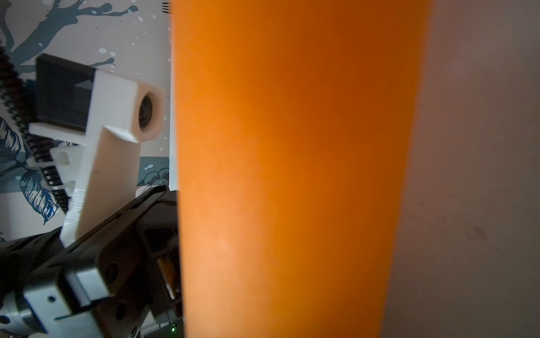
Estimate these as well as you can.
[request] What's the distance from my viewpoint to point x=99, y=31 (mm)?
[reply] 473
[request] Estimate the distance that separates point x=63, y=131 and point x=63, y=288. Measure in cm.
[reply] 5.9
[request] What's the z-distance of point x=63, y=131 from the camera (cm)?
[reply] 8.2
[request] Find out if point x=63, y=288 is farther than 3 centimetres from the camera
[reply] yes
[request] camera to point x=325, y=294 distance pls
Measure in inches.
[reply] 2.7
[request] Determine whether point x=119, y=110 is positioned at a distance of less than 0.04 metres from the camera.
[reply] no
